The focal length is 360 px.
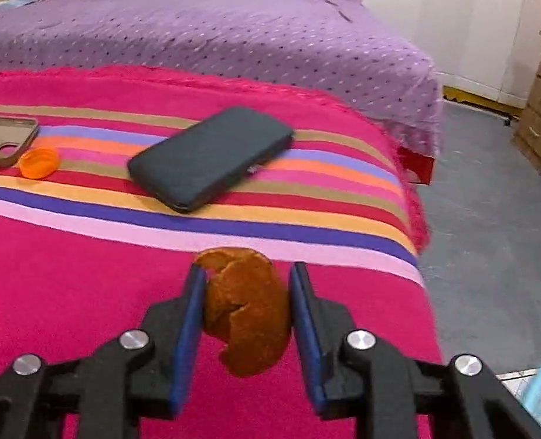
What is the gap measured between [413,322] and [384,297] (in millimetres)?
27

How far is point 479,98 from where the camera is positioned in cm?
223.1

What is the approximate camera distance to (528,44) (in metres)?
1.907

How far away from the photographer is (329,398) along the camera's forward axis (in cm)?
6.7

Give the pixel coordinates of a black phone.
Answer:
(213, 156)

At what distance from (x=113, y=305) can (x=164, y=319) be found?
132 mm

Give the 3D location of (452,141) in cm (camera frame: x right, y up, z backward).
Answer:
(96.9, 38.7, -171.1)

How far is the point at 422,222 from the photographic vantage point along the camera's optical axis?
47.4 centimetres

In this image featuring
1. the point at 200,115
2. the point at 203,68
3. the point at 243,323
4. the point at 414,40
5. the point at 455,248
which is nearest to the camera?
the point at 243,323

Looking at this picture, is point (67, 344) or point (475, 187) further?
point (475, 187)

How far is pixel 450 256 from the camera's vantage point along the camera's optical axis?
1.037 metres

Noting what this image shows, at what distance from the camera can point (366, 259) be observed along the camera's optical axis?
252 mm

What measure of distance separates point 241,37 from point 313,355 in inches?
38.35

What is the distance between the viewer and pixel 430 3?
186.3 centimetres

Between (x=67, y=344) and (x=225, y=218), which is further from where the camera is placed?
(x=225, y=218)

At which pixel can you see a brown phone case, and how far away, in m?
(2, 139), 0.303 m

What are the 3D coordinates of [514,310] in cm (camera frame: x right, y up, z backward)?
(73.1, -29.3, -88.1)

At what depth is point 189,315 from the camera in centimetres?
8.9

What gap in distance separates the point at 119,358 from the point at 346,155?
1.042 feet

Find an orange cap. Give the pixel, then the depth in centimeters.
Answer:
[38, 164], 27.8 centimeters
